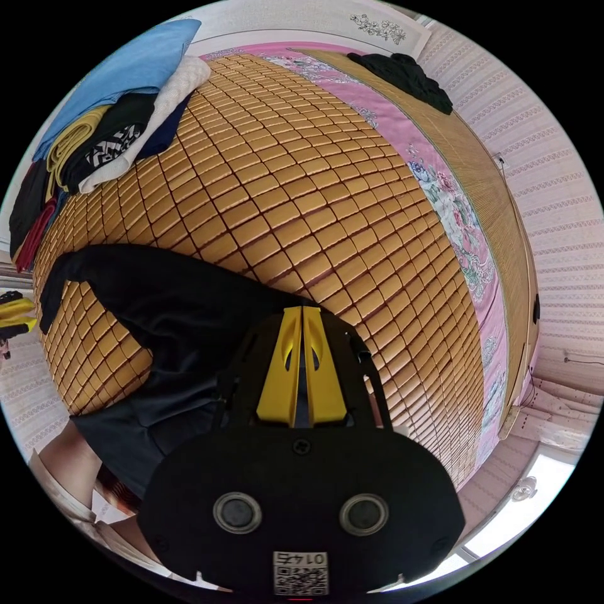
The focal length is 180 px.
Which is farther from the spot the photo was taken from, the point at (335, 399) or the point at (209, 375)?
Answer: the point at (209, 375)
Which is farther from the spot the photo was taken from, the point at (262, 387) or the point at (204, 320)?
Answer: the point at (204, 320)
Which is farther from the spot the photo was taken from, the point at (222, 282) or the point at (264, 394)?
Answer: the point at (222, 282)
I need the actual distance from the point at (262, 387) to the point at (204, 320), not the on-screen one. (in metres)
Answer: ~0.114 meters
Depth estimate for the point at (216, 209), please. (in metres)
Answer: ~0.156 meters
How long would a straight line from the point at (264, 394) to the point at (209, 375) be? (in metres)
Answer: ~0.118 meters
